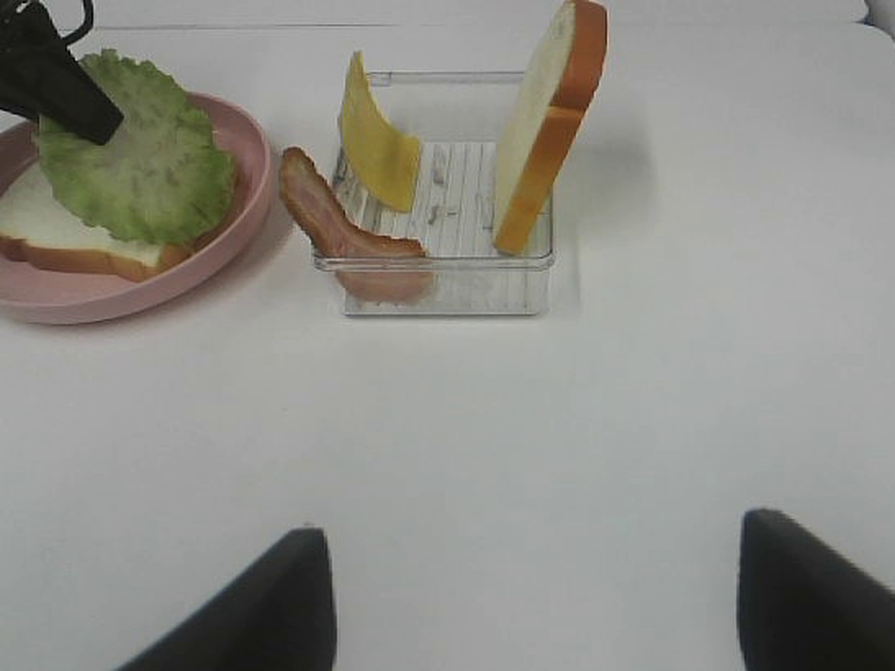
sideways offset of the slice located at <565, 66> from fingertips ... right by 2.7cm
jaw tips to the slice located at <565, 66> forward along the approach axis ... 32.7cm
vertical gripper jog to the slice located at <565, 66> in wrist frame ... up by 6.5cm
